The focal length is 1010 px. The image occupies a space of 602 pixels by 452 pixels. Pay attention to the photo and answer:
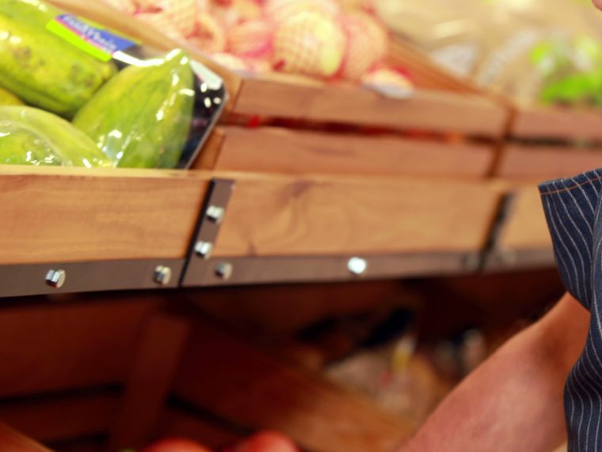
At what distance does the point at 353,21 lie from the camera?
74.4 inches

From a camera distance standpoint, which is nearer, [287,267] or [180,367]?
[287,267]

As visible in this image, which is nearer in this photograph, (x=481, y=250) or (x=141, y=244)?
(x=141, y=244)

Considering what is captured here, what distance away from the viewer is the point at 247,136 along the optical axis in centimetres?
150

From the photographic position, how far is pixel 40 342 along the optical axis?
186 cm

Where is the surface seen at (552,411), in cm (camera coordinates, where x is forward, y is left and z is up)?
(136, -33, -25)

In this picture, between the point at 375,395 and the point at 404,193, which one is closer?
the point at 404,193

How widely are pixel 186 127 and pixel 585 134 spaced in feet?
4.30

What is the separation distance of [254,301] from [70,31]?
3.89 ft

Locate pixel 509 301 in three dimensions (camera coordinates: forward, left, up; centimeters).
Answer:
(317, -65, -23)

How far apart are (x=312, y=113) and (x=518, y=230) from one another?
715mm

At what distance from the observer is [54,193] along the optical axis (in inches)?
43.5

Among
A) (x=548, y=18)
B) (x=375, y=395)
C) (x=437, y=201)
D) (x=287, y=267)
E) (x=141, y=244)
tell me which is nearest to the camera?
(x=141, y=244)

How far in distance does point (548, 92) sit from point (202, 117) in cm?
132

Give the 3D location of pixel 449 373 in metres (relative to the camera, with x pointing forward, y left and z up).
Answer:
(2.77, -0.40, -0.40)

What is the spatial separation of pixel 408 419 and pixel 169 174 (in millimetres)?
1104

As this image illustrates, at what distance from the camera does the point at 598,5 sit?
3.38 ft

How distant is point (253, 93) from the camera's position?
4.87ft

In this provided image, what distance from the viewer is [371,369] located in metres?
2.45

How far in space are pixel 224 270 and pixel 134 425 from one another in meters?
0.68

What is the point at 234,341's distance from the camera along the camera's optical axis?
206cm

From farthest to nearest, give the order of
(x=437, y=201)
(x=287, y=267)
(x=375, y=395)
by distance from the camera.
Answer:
(x=375, y=395) > (x=437, y=201) > (x=287, y=267)

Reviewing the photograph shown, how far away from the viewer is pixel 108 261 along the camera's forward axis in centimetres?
124
